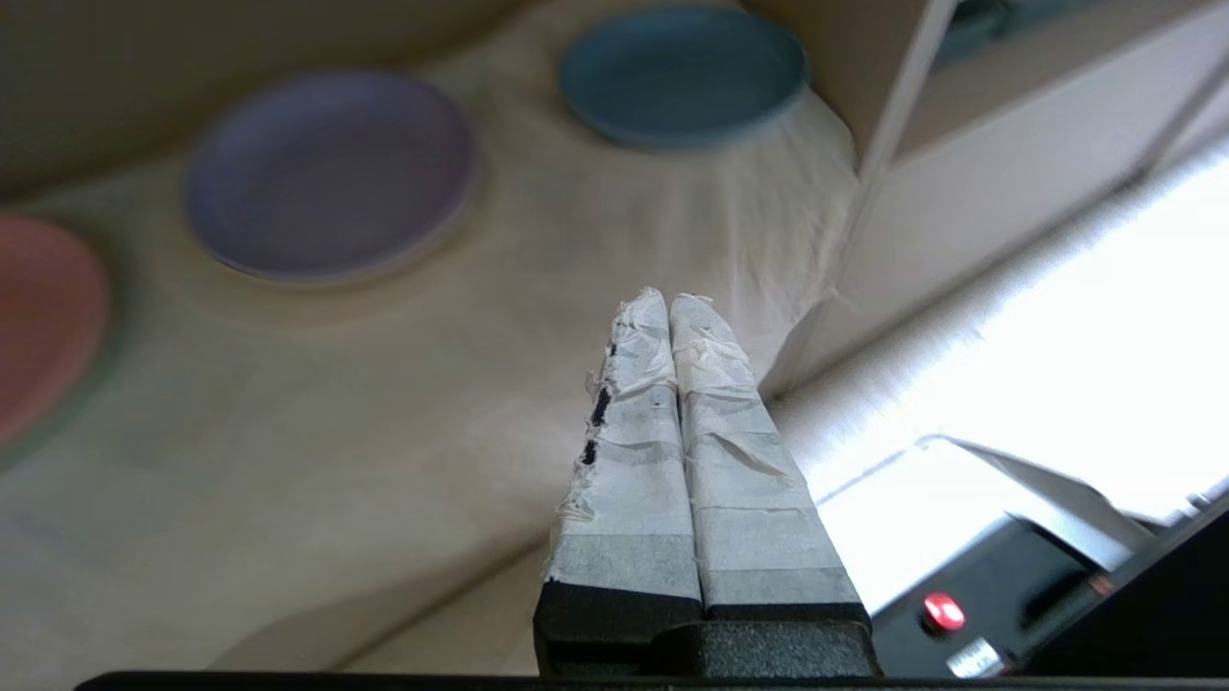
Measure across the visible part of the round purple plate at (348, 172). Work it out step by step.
Real span ≈ 19.4 cm
Edge pixels: (187, 193), (475, 157)
Span in pixels = √((475 − 187)² + (193 − 157)²) = 290 px
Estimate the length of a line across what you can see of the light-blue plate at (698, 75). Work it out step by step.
Real span ≈ 19.9 cm
Edge pixels: (559, 87), (807, 66)
Span in pixels = √((807 − 559)² + (87 − 66)²) = 249 px
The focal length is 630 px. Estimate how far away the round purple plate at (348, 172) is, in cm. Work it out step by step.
Distance = focal length × real span ÷ span in pixels = 630 × 19.4 ÷ 290 = 42.1 cm
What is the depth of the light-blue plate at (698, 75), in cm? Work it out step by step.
Distance = focal length × real span ÷ span in pixels = 630 × 19.9 ÷ 249 = 50.3 cm
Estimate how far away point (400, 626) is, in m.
0.715
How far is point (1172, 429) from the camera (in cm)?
90.2
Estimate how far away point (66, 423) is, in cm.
34.3
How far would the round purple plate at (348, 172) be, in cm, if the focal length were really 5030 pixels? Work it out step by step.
Distance = focal length × real span ÷ span in pixels = 5030 × 19.4 ÷ 290 = 336.5 cm
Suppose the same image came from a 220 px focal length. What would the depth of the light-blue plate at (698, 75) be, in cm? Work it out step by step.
Distance = focal length × real span ÷ span in pixels = 220 × 19.9 ÷ 249 = 17.6 cm
